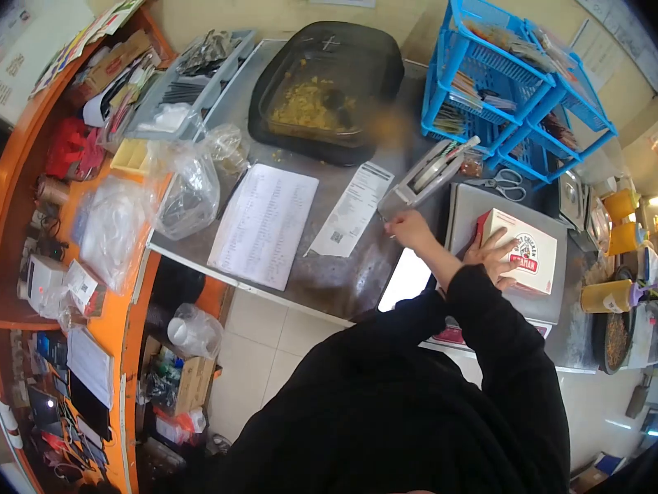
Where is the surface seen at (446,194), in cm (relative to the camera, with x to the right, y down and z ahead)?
(25.6, -11.4, 50.2)

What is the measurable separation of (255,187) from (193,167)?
159 millimetres

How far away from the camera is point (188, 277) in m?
1.154

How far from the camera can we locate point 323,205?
53.3cm

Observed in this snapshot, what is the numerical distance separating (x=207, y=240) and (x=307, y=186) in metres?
0.254

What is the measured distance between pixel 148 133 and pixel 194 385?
3.328ft

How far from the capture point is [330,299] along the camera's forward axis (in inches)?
19.53

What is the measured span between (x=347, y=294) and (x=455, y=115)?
1.616ft

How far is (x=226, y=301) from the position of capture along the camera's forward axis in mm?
1154

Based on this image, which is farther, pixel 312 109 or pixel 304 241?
pixel 312 109

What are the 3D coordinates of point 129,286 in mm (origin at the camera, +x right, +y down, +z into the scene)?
(-529, 107, 517)

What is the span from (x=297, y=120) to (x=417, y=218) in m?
0.382

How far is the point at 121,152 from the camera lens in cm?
52.4

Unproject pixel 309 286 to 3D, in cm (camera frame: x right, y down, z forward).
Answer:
(-4.0, 7.9, 50.6)

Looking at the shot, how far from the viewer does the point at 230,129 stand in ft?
1.504

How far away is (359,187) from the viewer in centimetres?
53.6

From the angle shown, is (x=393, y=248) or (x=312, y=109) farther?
(x=312, y=109)

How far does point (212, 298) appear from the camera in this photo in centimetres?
113.3

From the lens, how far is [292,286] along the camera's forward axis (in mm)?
509

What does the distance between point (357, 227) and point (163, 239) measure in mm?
468
